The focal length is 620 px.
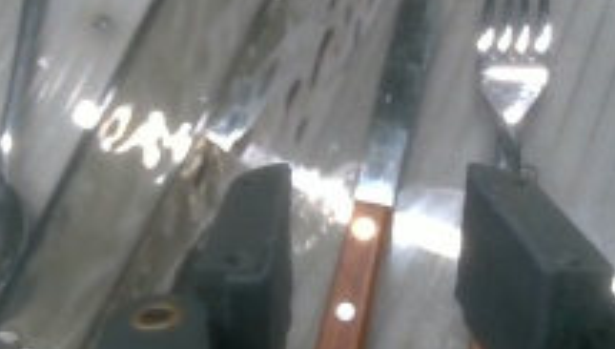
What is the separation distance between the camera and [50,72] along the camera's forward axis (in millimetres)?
264

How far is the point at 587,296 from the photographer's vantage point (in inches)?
2.80

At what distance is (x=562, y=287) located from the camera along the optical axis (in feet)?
0.233

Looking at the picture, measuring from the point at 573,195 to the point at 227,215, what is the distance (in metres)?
0.152

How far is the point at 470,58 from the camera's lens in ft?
0.745

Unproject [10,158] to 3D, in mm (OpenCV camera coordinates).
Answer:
(-120, -6, 254)

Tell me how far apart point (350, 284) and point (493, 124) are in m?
0.075

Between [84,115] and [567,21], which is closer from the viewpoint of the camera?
[567,21]

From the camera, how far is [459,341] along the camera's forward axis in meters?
0.196

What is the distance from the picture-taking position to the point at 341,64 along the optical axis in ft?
0.734

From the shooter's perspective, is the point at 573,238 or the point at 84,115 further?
the point at 84,115

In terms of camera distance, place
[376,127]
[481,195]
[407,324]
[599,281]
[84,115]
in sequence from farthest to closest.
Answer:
[84,115], [376,127], [407,324], [481,195], [599,281]

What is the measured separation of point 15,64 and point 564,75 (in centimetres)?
22.2

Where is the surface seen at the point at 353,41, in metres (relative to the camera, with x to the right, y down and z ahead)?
(0.017, -0.049, 0.229)

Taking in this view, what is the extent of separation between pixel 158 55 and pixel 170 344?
0.119 m

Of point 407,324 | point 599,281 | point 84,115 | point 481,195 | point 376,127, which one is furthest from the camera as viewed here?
point 84,115

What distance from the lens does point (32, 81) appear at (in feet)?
0.867

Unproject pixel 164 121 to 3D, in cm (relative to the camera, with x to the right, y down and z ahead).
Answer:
(-3.6, -1.4, 16.0)

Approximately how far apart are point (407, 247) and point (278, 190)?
12.1cm

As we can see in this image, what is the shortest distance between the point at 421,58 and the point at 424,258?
75 millimetres

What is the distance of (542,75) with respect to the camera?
0.220 meters

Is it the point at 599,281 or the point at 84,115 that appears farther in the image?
the point at 84,115

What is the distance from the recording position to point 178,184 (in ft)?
0.501
